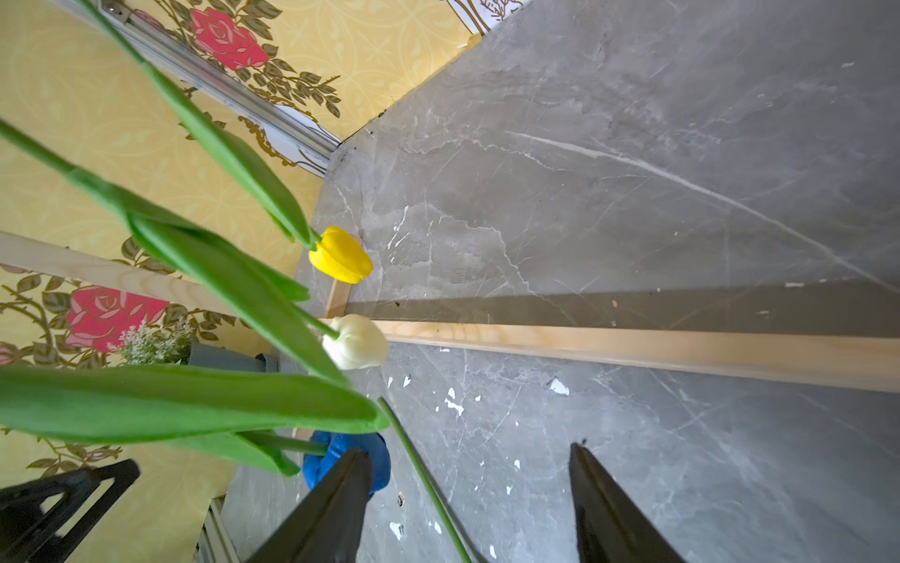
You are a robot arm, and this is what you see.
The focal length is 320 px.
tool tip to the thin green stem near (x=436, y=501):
20.0 cm.
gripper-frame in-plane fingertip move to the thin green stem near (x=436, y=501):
Left 2.1 cm, down 17.6 cm.
